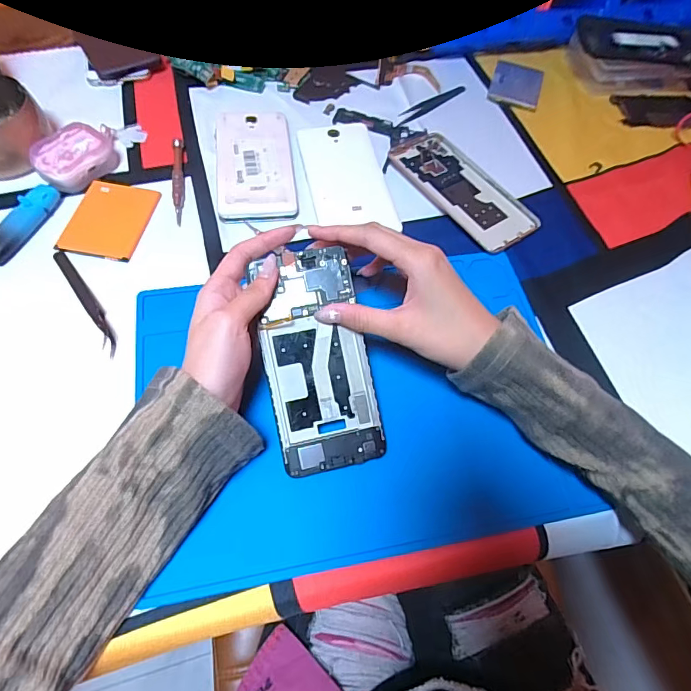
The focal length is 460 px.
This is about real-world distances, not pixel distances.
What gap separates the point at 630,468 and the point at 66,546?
1.068 feet

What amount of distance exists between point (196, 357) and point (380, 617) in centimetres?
33.4

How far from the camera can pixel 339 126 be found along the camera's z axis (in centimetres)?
47.9

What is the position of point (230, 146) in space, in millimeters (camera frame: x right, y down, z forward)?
(-112, -194, 446)

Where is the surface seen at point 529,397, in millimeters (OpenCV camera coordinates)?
(117, 33, 292)

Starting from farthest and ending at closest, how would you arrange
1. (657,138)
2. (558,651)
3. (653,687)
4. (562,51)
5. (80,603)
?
1. (653,687)
2. (562,51)
3. (657,138)
4. (558,651)
5. (80,603)

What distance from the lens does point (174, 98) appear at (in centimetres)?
49.3

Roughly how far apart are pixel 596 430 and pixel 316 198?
0.30 meters

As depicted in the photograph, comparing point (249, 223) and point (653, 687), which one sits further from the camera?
point (653, 687)

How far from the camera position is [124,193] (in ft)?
1.39

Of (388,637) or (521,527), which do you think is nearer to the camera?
(521,527)

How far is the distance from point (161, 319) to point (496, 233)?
1.014 feet

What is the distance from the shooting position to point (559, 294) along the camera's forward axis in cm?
41.0

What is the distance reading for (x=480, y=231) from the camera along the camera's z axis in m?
0.43

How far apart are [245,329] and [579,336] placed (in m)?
0.28

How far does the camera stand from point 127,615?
0.27m

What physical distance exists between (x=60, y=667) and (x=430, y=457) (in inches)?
9.58

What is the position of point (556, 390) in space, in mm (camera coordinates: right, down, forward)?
(132, 28, 286)

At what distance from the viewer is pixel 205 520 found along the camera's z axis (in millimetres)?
299

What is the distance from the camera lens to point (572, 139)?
0.50 m

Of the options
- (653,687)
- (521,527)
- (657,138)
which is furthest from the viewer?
(653,687)

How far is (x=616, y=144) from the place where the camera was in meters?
0.50
